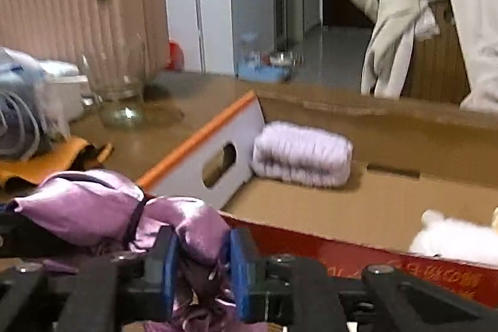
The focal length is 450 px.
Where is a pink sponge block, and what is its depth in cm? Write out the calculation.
Location: (287, 152)
Edge pixels: (254, 145), (351, 164)
Size in pixels = sqrt((351 - 254)^2 + (164 - 145)^2) = 99 px
Real size: about 9.8 cm
Depth = focal length * real size / size in pixels = 450 * 9.8 / 99 = 44.5 cm
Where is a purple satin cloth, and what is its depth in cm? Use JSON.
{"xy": [89, 209], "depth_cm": 16.1}
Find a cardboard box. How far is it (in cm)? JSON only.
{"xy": [418, 160], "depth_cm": 43.2}
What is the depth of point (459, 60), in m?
1.010
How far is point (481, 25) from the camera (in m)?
0.953
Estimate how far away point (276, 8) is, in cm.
370.1
